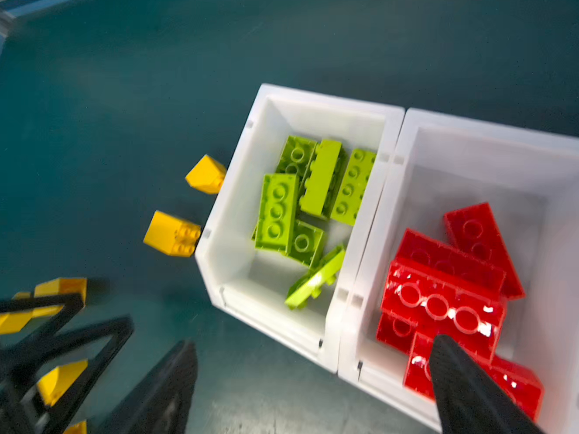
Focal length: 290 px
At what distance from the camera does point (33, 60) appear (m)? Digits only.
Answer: 0.532
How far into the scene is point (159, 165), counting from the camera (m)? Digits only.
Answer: 0.372
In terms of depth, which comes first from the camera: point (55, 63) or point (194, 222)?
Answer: point (194, 222)
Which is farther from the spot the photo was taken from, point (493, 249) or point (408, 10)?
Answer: point (408, 10)
